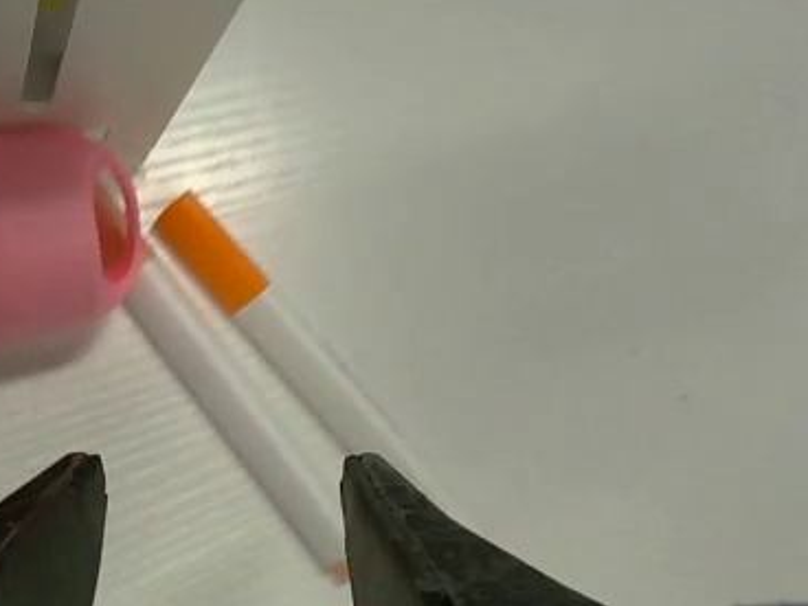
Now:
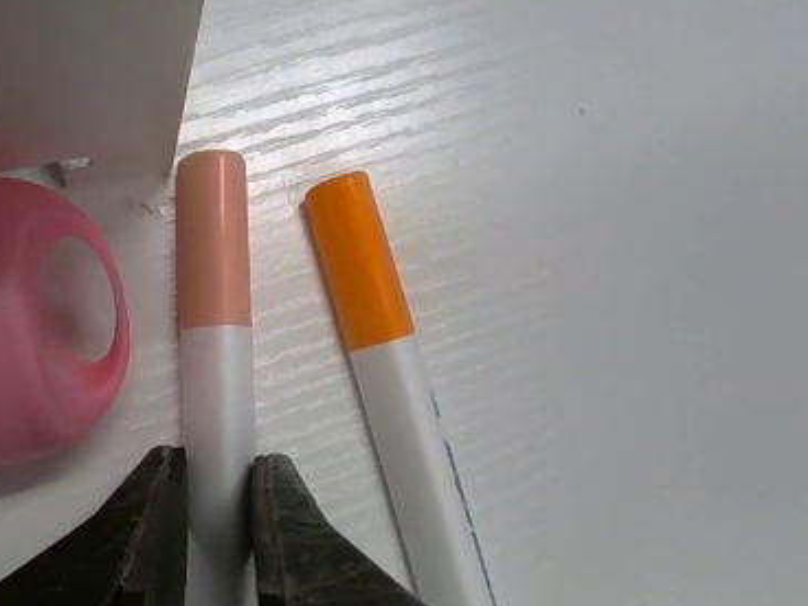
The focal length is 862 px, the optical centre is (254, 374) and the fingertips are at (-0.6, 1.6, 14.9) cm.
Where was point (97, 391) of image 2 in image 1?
[115, 286]
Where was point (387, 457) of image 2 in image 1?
[286, 362]
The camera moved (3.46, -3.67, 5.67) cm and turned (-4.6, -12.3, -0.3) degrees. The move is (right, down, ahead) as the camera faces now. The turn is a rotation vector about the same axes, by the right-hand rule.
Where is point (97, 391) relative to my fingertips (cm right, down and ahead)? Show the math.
In image 1: (115, 286)
Lens distortion: small
Without the rotation = (115, 286) rotated by (4.6, 12.3, 0.3) degrees = (302, 216)
Disparity in x = 302 - 97 = 205 px
Pixels from centre = 302 - 254 = 48 px
Depth = (focal length · move right - pixels from centre · move ahead) / disparity = (862 · 3.46 - 48 · 5.67) / 205 = (2982.52 - 272.16) / 205 = 2710.36 / 205 = 13.2 cm
Right of the camera = (x - centre x) · depth / focal length = (97 - 254) · 13.2 / 862 = -2.4 cm
Down from the camera = (y - centre y) · depth / focal length = (391 - 374) · 13.2 / 862 = 0.3 cm
Offset = (right, down, depth) - fingertips = (-2.4, 0.3, 13.2) - (-0.6, 1.6, 14.9) = (-1.8, -1.3, -1.7) cm
Would the fingertips close on that exact spot? no
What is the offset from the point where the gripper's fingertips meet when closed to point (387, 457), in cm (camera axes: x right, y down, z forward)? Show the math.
In image 1: (286, 362)
Lens distortion: small
Without the rotation = (286, 362) rotated by (4.6, 12.3, 0.3) degrees = (477, 291)
Disparity in y = 291 - 457 = -166 px
Pixels from centre = 291 - 374 = -83 px
Depth = (focal length · move down - pixels from centre · move ahead) / disparity = (862 · (-3.67) - (-83) · 5.67) / (-166) = (-3163.54 - (-470.61)) / (-166) = -2692.93 / (-166) = 16.2 cm
Right of the camera = (x - centre x) · depth / focal length = (387 - 254) · 16.2 / 862 = 2.5 cm
Down from the camera = (y - centre y) · depth / focal length = (457 - 374) · 16.2 / 862 = 1.6 cm
Offset = (right, down, depth) - fingertips = (2.5, 1.6, 16.2) - (-0.6, 1.6, 14.9) = (3.1, 0.0, 1.3) cm
Would the fingertips close on that exact spot? maybe
